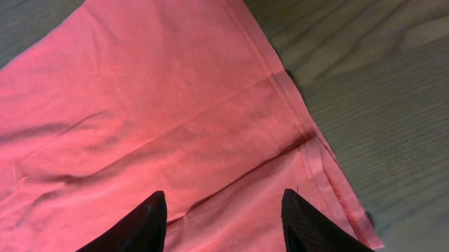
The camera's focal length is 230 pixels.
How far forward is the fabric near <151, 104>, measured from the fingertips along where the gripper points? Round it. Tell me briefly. Approximately 7 in.
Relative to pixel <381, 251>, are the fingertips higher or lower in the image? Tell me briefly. In the image, the fingertips appear higher than pixel <381, 251>.
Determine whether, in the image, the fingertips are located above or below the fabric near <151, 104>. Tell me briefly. The fingertips appear below the fabric near <151, 104> in the image.
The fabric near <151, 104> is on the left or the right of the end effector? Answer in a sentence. I'm going with left.
